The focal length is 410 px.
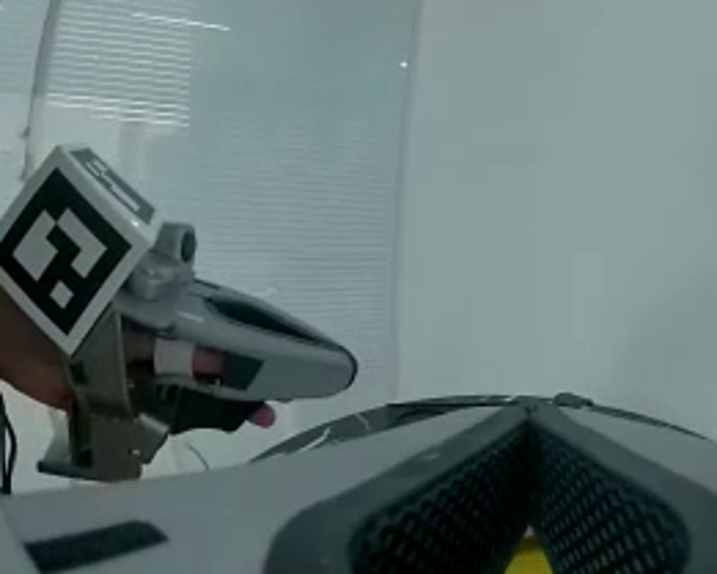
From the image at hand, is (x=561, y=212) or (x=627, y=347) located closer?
(x=627, y=347)

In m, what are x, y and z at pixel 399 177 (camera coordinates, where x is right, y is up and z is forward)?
(0.120, 0.352, 1.332)

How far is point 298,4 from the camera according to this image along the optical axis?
44.51 inches

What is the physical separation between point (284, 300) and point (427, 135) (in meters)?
0.679

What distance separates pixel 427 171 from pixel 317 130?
367 millimetres

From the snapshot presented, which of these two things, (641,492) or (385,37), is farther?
(385,37)

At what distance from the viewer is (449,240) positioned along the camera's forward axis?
1.377 m

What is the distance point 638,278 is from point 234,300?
2.448 ft

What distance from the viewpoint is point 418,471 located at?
0.086 metres

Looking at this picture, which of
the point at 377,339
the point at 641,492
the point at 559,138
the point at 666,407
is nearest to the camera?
the point at 641,492

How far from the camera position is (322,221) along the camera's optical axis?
131.4cm

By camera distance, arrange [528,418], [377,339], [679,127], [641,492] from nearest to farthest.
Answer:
[641,492]
[528,418]
[679,127]
[377,339]

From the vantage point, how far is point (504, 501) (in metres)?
0.098

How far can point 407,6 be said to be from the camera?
3.910 feet

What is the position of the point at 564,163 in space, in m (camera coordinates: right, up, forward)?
(0.483, 0.296, 0.882)

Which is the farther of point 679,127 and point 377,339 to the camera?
point 377,339

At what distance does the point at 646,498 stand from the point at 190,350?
8.42 inches

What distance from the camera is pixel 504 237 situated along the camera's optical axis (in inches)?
44.69

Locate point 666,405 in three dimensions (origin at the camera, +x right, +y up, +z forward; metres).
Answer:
(0.555, -0.259, 0.644)

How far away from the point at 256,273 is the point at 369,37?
79.5cm

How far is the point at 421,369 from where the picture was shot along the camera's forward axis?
4.789ft

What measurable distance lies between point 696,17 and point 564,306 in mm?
719

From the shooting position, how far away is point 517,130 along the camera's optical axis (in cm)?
105.4
